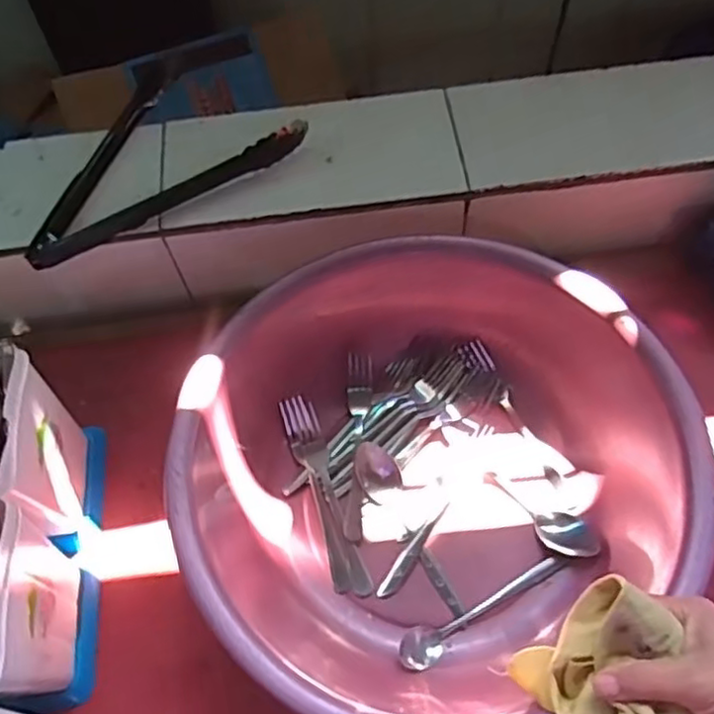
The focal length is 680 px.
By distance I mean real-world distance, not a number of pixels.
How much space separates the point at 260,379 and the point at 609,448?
0.309 meters

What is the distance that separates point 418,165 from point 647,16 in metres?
1.332

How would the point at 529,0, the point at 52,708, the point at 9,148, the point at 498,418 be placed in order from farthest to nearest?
the point at 529,0 → the point at 9,148 → the point at 498,418 → the point at 52,708

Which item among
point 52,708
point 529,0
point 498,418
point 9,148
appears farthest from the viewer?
point 529,0

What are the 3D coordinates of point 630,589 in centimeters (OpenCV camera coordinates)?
(15.6, 13.3, 38.6)

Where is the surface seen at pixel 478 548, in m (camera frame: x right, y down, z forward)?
(0.105, 0.166, 0.584)

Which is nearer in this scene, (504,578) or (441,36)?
(504,578)

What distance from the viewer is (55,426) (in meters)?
0.576

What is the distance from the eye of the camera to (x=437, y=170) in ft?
2.214

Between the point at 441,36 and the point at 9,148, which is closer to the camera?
the point at 9,148

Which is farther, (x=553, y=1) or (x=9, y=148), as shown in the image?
(x=553, y=1)

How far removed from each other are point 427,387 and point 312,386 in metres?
0.112

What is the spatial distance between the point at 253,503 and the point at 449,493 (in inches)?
6.88

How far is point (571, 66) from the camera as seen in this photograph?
1.718m

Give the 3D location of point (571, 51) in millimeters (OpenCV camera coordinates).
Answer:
(539, -767, 1698)

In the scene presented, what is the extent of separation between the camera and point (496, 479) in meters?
0.612

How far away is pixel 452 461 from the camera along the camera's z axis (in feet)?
2.040

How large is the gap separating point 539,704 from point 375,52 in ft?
4.937

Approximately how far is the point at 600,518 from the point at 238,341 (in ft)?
1.142

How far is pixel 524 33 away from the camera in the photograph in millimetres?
1651

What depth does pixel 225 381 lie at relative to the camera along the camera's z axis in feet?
1.858

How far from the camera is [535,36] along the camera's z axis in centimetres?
166.0

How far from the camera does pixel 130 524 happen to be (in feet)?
2.056
